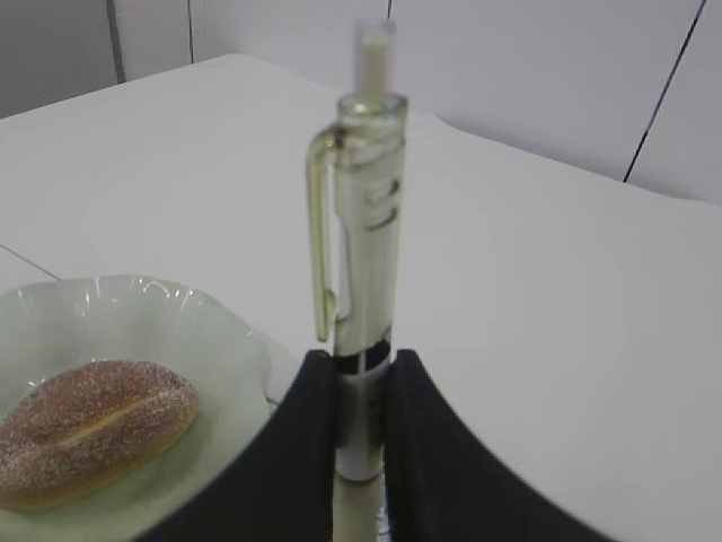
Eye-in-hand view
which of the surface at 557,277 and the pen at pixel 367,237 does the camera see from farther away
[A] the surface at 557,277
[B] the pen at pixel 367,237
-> A
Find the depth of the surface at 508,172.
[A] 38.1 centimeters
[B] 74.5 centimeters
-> B
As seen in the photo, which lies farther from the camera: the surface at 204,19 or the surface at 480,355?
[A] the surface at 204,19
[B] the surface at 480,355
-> A
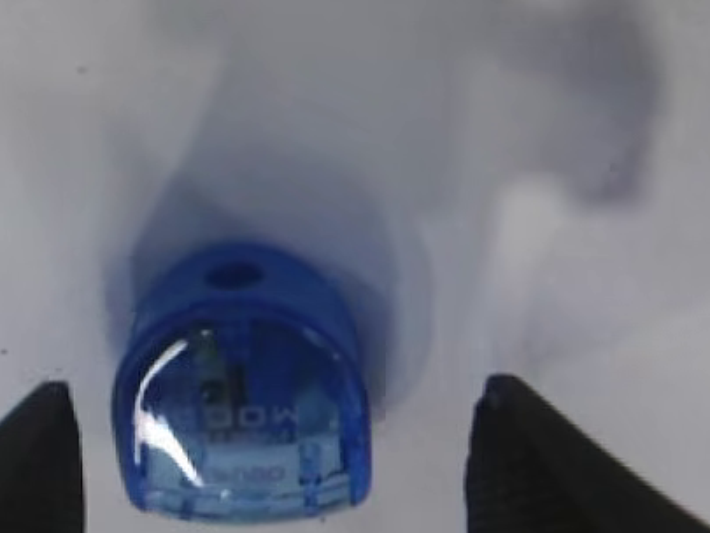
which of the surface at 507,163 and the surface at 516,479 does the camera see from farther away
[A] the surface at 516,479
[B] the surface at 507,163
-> B
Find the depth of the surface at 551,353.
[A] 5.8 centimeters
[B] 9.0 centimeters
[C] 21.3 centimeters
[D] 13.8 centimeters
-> D
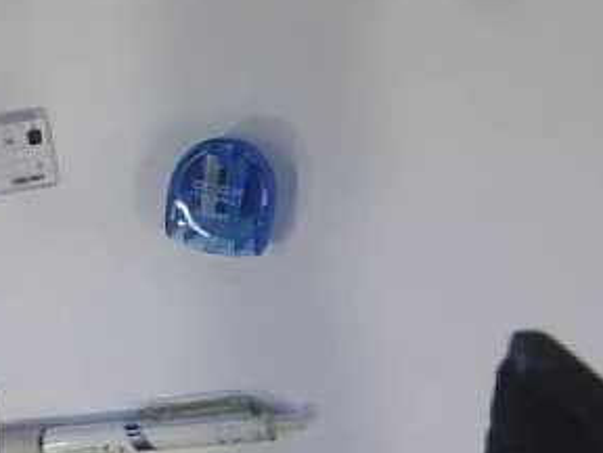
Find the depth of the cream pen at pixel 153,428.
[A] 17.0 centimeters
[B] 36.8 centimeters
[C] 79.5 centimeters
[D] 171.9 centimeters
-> B
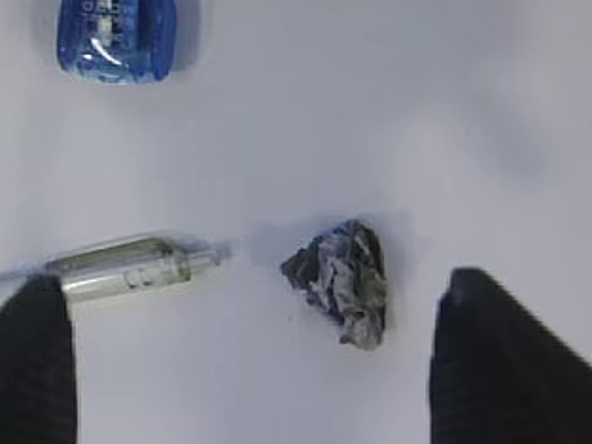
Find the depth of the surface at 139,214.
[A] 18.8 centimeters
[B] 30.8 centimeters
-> B
